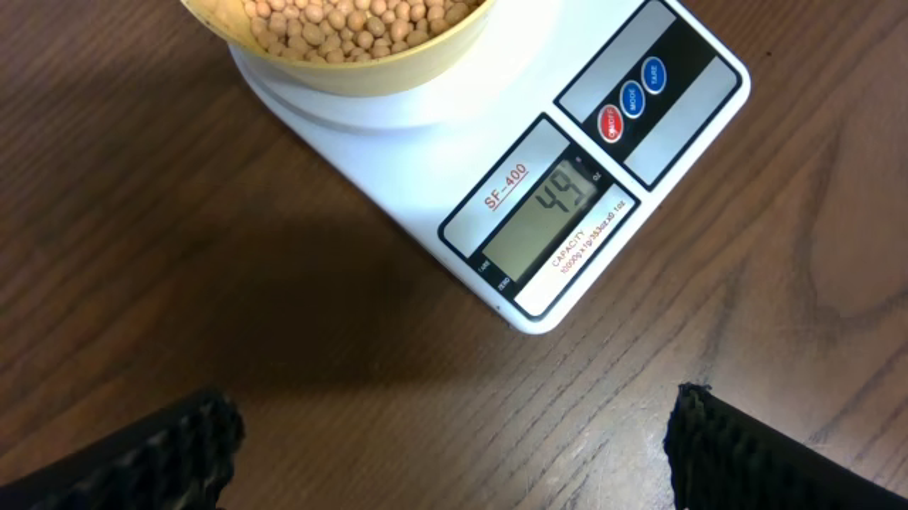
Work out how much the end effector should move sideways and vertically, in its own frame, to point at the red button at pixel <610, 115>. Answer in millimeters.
63 millimeters to the right and 41 millimeters up
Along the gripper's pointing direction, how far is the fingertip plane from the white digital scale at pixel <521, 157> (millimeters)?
110 millimeters
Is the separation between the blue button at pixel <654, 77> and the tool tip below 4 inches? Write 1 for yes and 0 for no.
0
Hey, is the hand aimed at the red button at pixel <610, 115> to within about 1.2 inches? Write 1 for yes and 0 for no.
0
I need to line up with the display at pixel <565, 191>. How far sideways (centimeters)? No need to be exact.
4 centimeters to the right
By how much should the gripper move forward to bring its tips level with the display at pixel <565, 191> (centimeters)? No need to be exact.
10 centimeters
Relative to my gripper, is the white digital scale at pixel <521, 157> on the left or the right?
Right
